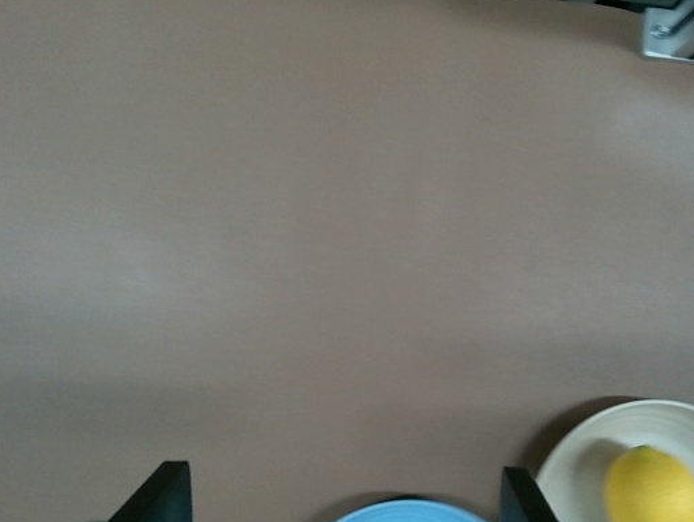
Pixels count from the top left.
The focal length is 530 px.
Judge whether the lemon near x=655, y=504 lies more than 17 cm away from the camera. yes
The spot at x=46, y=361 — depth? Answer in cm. Roughly 39.3 cm from the viewpoint.
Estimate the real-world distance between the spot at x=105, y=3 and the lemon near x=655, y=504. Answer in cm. Roughly 53.6 cm in a straight line.
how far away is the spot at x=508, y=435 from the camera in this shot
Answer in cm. Close to 38.9 cm.
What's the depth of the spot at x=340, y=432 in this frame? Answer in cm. I'd say 38.9 cm.
